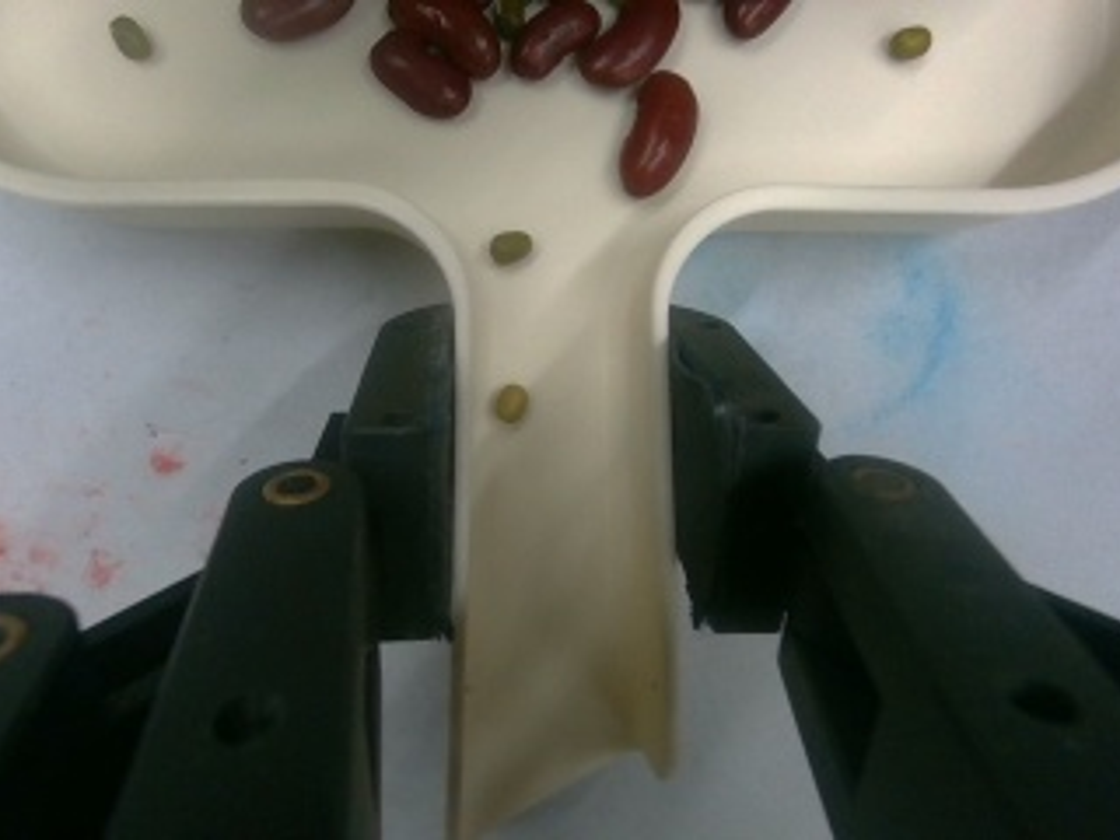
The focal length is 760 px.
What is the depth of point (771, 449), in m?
0.072
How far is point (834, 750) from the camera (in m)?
0.066
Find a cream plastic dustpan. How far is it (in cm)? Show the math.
Position in the image: (239, 131)
Edge pixels: (539, 85), (539, 796)
Size in the image = 796 - 85 = 711 px
Actual size ≈ 9.4 cm
Distance = focal length * actual size / size in the image = 760 * 9.4 / 711 = 10.0 cm
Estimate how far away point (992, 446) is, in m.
0.116
